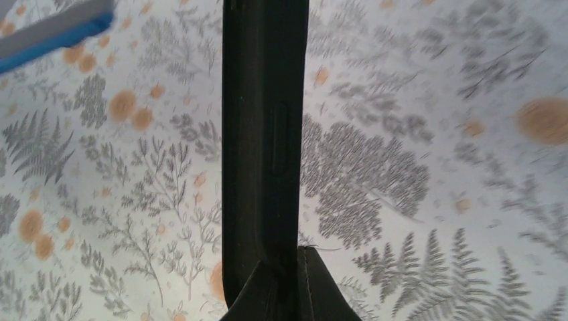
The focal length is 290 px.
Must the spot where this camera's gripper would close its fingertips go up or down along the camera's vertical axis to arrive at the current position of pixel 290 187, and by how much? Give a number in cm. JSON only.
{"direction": "up", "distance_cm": 2.7}

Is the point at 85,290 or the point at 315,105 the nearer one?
the point at 315,105

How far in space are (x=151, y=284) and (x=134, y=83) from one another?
0.247m

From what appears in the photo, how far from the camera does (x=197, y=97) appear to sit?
33.4 centimetres

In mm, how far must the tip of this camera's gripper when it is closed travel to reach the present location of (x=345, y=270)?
170

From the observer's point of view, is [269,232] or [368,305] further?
[368,305]

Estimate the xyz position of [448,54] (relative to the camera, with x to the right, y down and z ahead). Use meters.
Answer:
(0.149, -0.100, 0.261)

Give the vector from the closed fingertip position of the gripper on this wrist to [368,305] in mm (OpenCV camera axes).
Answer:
(67, 84, 141)

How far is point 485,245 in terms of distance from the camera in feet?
0.726

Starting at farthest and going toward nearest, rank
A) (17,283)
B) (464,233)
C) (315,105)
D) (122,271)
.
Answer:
1. (17,283)
2. (122,271)
3. (315,105)
4. (464,233)

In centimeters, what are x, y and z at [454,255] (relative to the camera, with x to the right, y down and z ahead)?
(13.4, 7.3, 22.6)

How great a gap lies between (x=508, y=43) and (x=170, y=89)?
35.0 cm

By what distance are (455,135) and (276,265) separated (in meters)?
0.228

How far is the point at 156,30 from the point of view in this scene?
0.378 metres

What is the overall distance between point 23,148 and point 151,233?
26.3cm

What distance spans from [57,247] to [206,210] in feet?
0.688

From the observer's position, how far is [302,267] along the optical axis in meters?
0.077

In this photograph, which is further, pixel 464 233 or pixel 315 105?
pixel 315 105

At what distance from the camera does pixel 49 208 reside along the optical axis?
1.196ft

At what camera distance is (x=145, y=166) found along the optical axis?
0.335 m

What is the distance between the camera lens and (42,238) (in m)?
0.357

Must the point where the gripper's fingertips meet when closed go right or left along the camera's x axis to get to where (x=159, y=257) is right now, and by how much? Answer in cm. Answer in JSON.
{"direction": "left", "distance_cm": 13.6}

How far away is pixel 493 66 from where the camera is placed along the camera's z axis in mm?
248

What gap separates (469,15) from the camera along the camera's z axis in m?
0.263

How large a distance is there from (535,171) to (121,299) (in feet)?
1.328

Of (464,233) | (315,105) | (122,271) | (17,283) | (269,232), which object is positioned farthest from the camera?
(17,283)

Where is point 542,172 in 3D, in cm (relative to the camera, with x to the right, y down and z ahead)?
(19.9, 0.8, 22.1)
